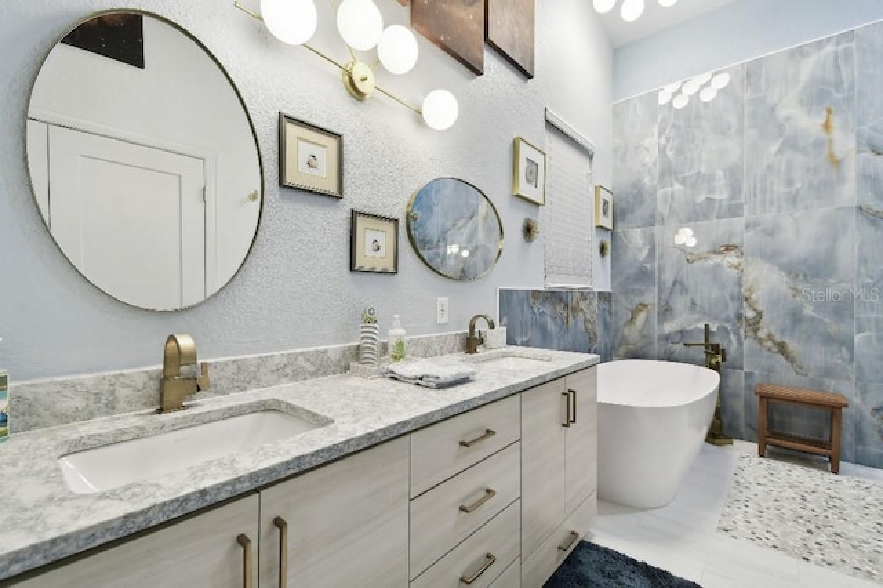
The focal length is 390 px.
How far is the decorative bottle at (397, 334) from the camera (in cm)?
150.7
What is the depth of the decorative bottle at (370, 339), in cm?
139.2
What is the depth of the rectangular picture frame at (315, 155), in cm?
130.8
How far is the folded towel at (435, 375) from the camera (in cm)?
126.5
